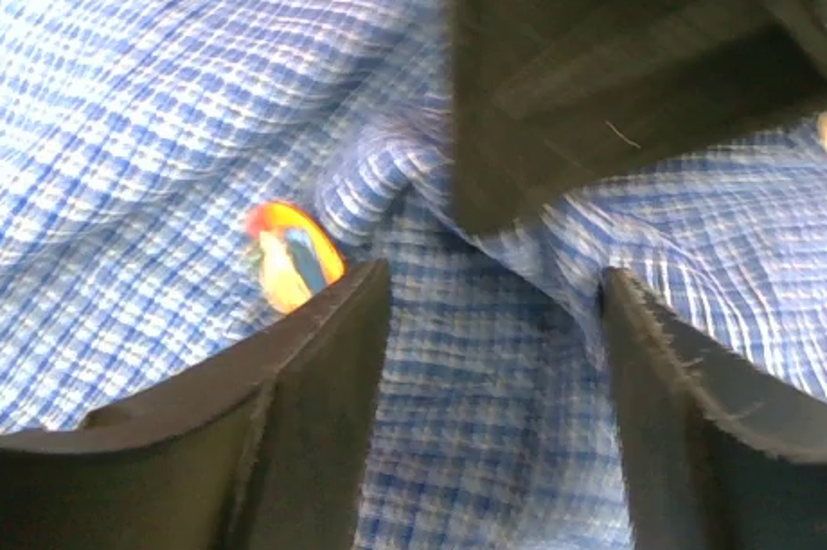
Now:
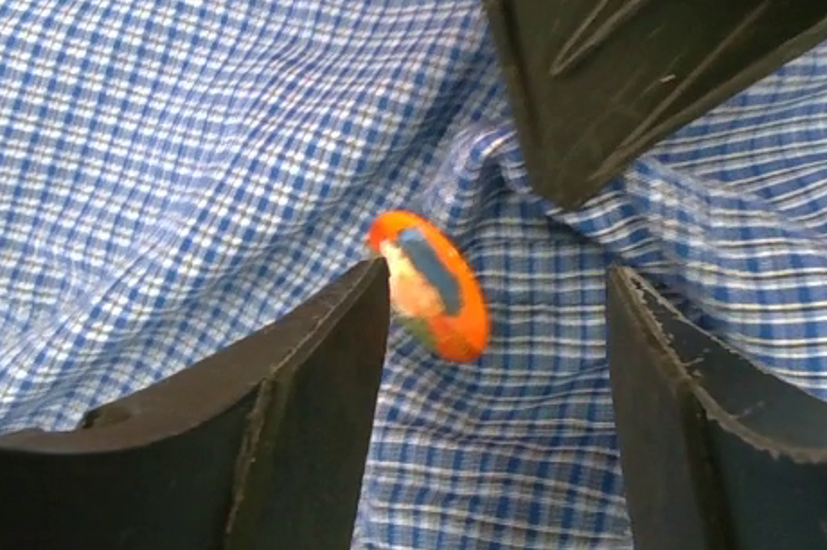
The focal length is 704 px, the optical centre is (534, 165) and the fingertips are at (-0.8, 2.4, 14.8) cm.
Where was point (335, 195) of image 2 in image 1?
[210, 164]
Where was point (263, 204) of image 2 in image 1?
[122, 167]
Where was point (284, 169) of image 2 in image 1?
[152, 131]
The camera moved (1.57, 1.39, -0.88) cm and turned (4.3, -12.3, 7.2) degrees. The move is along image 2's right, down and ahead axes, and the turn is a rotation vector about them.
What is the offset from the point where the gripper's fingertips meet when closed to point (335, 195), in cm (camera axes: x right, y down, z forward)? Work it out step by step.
Match in image 1: (210, 164)
Lens distortion: small
With the camera's turn undone = (210, 164) rotated by (-4.3, 12.3, -7.2) degrees = (383, 244)
Shift in y = 244 − 195 = 49 px
Pixels from centre = 244 − 165 = 79 px
Depth = (focal length × move down − pixels from centre × move ahead) ÷ shift = (704 × 1.39 − 79 × (-0.88)) ÷ 49 = (978.56 − (-69.52)) ÷ 49 = 1048.08 ÷ 49 = 21.4 cm
Right of the camera = (x − centre x) × depth ÷ focal length = (335 − 534) × 21.4 ÷ 704 = -6.0 cm
Down from the camera = (y − centre y) × depth ÷ focal length = (195 − 165) × 21.4 ÷ 704 = 0.9 cm
From the fingertips = (right, down, depth) − fingertips = (-6.0, 0.9, 21.4) − (-0.8, 2.4, 14.8) = (-5.2, -1.5, 6.6) cm
Would closing now pinch that exact spot? no
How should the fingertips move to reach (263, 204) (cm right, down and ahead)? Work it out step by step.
Match in image 1: (122, 167)
Lens distortion: small
With the camera's turn undone = (122, 167) rotated by (-4.3, 12.3, -7.2) degrees = (309, 256)
Shift in y = 256 − 204 = 52 px
Pixels from centre = 256 − 165 = 91 px
Depth = (focal length × move down − pixels from centre × move ahead) ÷ shift = (704 × 1.39 − 91 × (-0.88)) ÷ 52 = (978.56 − (-80.08)) ÷ 52 = 1058.64 ÷ 52 = 20.4 cm
Right of the camera = (x − centre x) × depth ÷ focal length = (263 − 534) × 20.4 ÷ 704 = -7.9 cm
Down from the camera = (y − centre y) × depth ÷ focal length = (204 − 165) × 20.4 ÷ 704 = 1.1 cm
From the fingertips = (right, down, depth) − fingertips = (-7.9, 1.1, 20.4) − (-0.8, 2.4, 14.8) = (-7.1, -1.3, 5.6) cm
Would closing now pinch that exact spot? no
